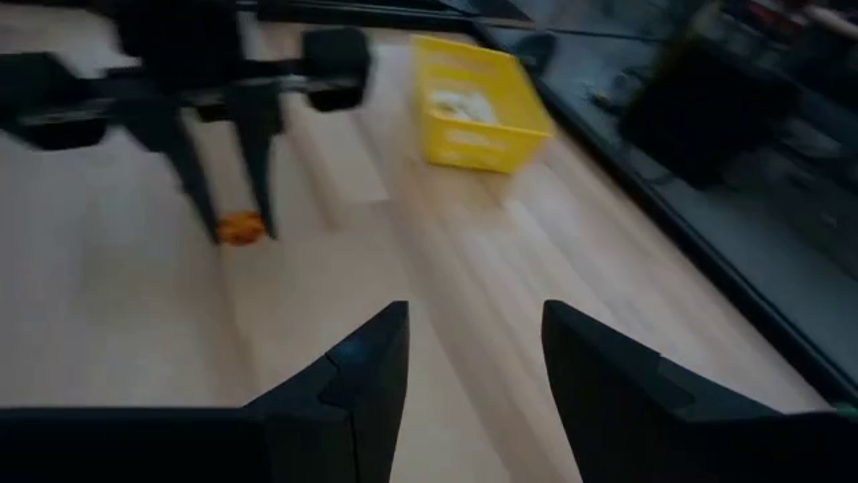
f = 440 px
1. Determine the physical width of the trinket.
2.3 centimeters.
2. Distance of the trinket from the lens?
22.9 centimeters.
